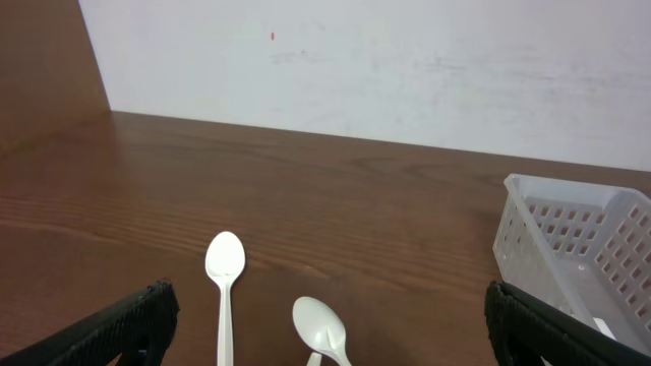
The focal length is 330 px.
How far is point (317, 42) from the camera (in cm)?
52.6
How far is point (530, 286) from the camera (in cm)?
25.3
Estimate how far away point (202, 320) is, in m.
0.272
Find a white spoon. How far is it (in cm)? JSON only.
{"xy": [317, 321], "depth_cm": 27.5}
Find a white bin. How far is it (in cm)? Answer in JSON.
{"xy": [573, 244], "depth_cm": 34.4}
